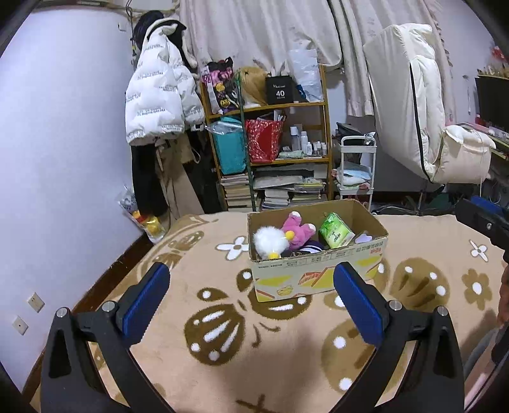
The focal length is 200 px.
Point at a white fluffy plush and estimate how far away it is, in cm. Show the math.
Location: (269, 238)
Opposite edges: (254, 246), (285, 236)
Size in pixels = √((285 - 254)² + (246 - 236)²) = 33 px
Actual size ≈ 5.3 cm
Depth = focal length × actual size / size in pixels = 200 × 5.3 / 33 = 32.1 cm
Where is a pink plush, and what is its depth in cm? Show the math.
Location: (303, 233)
Opposite edges: (284, 223), (307, 241)
Size in pixels = √((307 - 284)² + (241 - 223)²) = 29 px
Actual size ≈ 5.9 cm
Depth = focal length × actual size / size in pixels = 200 × 5.9 / 29 = 40.7 cm
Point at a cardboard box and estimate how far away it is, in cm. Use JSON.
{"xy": [282, 278], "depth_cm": 29.6}
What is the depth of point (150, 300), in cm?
7.7
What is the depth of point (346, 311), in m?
0.280
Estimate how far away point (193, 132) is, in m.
1.193
